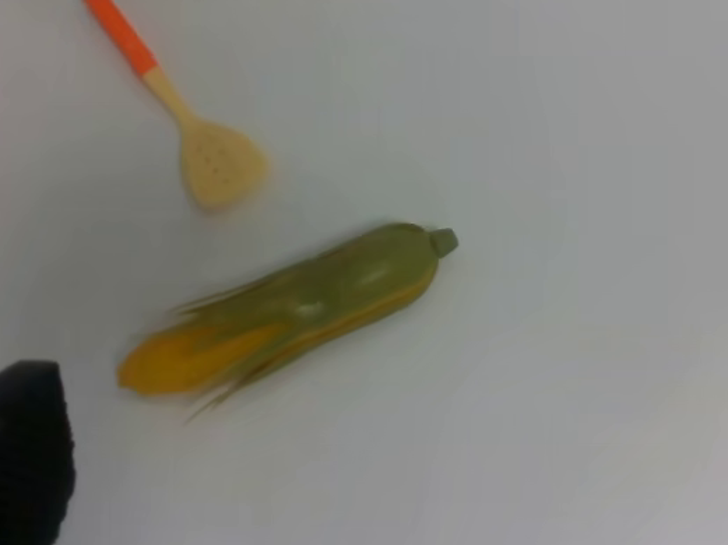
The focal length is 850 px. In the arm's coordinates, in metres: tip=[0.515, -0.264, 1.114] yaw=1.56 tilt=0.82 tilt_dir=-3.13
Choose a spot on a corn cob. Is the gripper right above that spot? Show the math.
Corn cob: pixel (288, 309)
Where the gripper would land: below the image
Error right in the image ≈ -0.060 m
Error up in the image ≈ 0.122 m
Image right, in the arm's axes = (cos(yaw), sin(yaw)) = (cos(1.56), sin(1.56)) = (0.011, 1.000)
Image up, in the arm's axes = (-sin(yaw), cos(yaw)) = (-1.000, 0.011)
Move = error right × image right + error up × image up = -0.060 × (0.011, 1.000) + 0.122 × (-1.000, 0.011) = (-0.123, -0.059) m
New position = tip + move = (0.515, -0.264) + (-0.123, -0.059) = (0.392, -0.323) m
Length of the move = √((-0.123)² + (-0.059)²) = 0.136 m
Lined up (within 0.02 m)? 0.136 ≥ 0.02, so no
